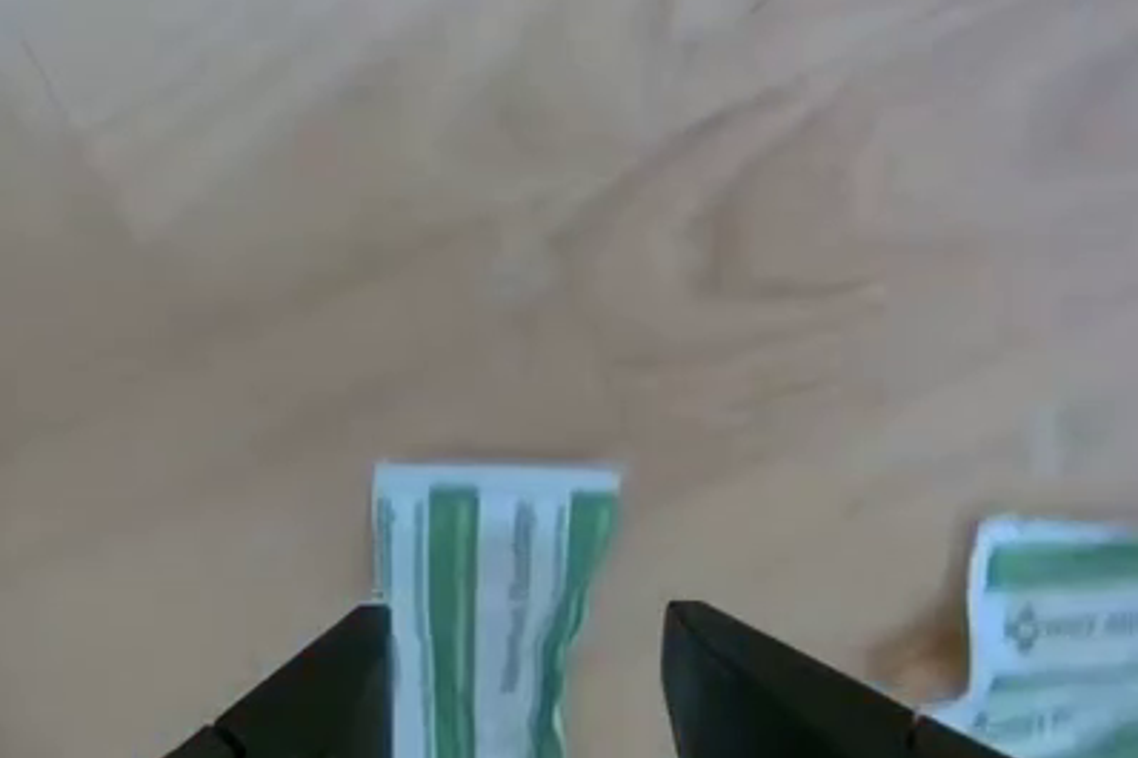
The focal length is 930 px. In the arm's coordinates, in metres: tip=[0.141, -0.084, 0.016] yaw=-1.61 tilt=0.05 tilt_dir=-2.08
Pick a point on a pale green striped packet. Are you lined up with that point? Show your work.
Pale green striped packet: pixel (493, 636)
Spot straight below the gripper: (499, 540)
Gap right in the image ≈ 0.000 m
Gap up in the image ≈ -0.016 m
Image right, in the arm's axes = (cos(yaw), sin(yaw)) = (cos(-1.61), sin(-1.61)) = (-0.039, -0.999)
Image up, in the arm's axes = (-sin(yaw), cos(yaw)) = (0.999, -0.039)
Move = gap right · image right + gap up · image up = 0.000 · (-0.039, -0.999) + (-0.016) · (0.999, -0.039) = (-0.016, 0.001) m
New position = tip + move = (0.141, -0.084) + (-0.016, 0.001) = (0.125, -0.083) m
Length of the move = √((-0.016)² + 0.001²) = 0.016 m
Lined up (within 0.02 m)? 0.016 < 0.02, so yes
